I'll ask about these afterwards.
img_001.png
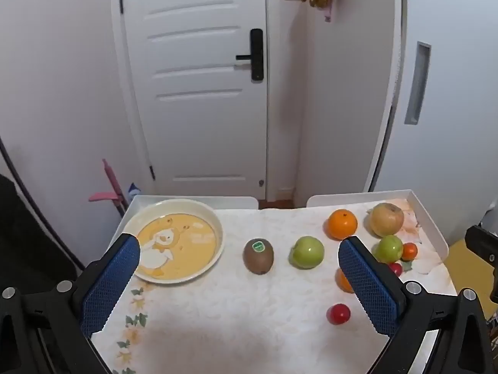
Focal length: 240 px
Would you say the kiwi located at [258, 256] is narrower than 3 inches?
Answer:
Yep
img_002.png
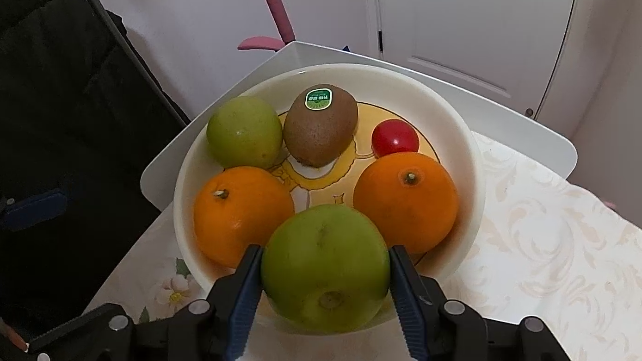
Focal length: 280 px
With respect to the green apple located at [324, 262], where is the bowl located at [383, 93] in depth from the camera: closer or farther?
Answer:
farther
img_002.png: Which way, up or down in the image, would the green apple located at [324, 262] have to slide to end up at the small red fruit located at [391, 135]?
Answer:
up
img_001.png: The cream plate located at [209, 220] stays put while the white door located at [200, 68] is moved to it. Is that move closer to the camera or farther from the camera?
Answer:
closer
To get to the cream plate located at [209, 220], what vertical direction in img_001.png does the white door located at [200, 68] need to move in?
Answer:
down
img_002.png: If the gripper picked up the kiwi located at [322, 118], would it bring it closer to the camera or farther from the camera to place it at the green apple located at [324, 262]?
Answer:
closer
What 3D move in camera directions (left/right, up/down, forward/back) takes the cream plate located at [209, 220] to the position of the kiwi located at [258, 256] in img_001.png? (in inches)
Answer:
3.5 right / 1.5 down / 3.7 back
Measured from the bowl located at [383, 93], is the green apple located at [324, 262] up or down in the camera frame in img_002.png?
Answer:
down
